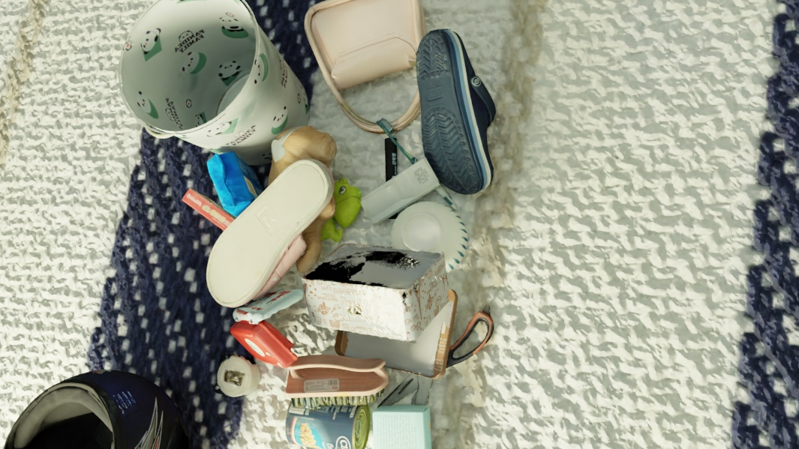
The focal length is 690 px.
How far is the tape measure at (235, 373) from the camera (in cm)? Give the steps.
Edges: (216, 375), (261, 375)
Physical span parallel to the image plane ≈ 7.1 cm
Apparent span = 261 - 216 = 45 px
Distance from the camera = focal length · physical span / apparent span = 690 · 7.1 / 45 = 108.9 cm
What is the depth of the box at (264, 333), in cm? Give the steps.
Edges: (283, 290), (283, 368)
Physical span parallel to the image plane ≈ 11.5 cm
Apparent span = 368 - 290 = 78 px
Distance from the camera = focal length · physical span / apparent span = 690 · 11.5 / 78 = 101.7 cm
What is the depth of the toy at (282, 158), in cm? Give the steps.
Edges: (305, 125), (300, 272)
Physical span parallel to the image plane ≈ 23.0 cm
Apparent span = √((305 - 300)² + (272 - 125)²) = 147 px
Distance from the camera = focal length · physical span / apparent span = 690 · 23.0 / 147 = 108.0 cm
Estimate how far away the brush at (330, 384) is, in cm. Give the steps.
Edges: (286, 381), (388, 381)
Physical span parallel to the image plane ≈ 14.6 cm
Apparent span = 388 - 286 = 102 px
Distance from the camera = focal length · physical span / apparent span = 690 · 14.6 / 102 = 98.8 cm
